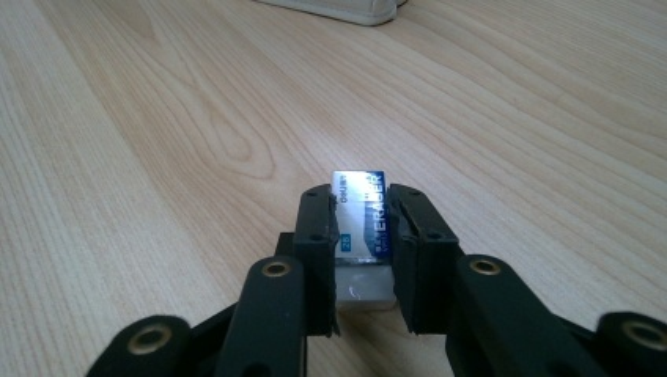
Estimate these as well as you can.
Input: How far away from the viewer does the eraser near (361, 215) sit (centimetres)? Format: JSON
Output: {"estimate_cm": 8.7}
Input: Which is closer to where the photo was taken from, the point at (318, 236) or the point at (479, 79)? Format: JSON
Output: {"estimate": "point at (318, 236)"}
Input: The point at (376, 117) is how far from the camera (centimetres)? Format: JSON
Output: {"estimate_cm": 14.6}
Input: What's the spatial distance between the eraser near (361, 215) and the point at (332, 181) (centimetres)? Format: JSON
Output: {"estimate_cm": 1.3}
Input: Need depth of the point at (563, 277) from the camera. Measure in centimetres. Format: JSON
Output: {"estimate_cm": 10.6}
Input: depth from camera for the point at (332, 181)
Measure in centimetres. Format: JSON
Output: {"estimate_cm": 9.3}
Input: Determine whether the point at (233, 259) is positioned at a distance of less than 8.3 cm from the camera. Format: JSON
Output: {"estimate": false}
